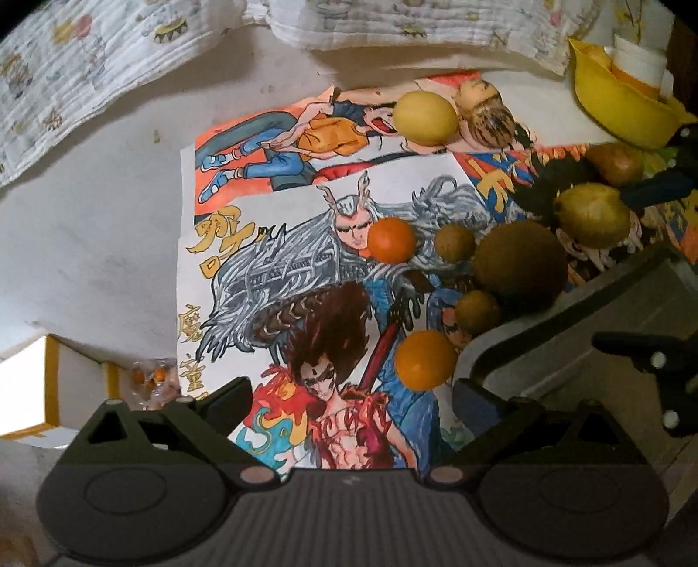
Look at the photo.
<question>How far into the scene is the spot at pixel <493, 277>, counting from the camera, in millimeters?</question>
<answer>It's 183 millimeters away.</answer>
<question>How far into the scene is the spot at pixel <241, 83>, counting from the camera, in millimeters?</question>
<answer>It's 284 millimeters away.</answer>
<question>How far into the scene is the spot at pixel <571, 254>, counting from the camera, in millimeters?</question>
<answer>It's 219 millimeters away.</answer>
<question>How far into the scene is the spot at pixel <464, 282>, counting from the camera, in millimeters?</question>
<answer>It's 209 millimeters away.</answer>
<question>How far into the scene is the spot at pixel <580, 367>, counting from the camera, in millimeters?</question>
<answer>It's 177 millimeters away.</answer>
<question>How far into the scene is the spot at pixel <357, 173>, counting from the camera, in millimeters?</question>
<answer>It's 266 millimeters away.</answer>
